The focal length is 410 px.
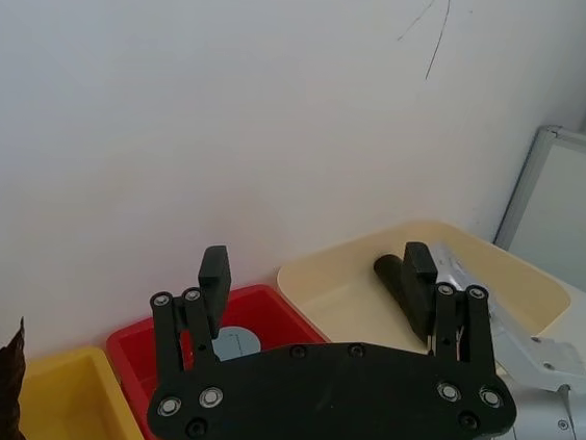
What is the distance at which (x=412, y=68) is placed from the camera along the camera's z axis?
51.0cm

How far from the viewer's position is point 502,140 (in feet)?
2.40

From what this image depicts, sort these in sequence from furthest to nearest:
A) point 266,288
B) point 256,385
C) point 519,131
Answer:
point 519,131, point 266,288, point 256,385

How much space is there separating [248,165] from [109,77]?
0.15 meters

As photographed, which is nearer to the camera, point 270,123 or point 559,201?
point 270,123

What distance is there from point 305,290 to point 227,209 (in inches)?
7.03

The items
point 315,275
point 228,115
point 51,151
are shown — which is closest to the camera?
point 51,151

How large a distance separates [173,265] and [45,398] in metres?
0.15

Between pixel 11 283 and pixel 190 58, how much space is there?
228 mm

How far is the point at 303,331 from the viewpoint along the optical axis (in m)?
0.42

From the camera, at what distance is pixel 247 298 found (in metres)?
0.46

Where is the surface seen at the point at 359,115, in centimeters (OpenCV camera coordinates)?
(8.0, -12.4, 48.7)

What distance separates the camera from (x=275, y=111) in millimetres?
411

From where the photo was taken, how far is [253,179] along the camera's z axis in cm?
43.0

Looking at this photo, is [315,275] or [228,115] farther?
[315,275]

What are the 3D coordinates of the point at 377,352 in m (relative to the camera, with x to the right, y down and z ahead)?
(0.023, 0.035, 0.109)

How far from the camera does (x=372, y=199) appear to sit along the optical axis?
57.1 cm

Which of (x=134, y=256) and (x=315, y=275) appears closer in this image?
(x=134, y=256)

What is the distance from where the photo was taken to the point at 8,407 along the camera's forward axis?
0.839 ft

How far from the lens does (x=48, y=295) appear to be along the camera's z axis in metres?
0.35

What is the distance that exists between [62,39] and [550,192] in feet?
2.80

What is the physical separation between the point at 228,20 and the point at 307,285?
33.2cm

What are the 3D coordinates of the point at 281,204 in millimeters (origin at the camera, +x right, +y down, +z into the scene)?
(-13, -18, 470)
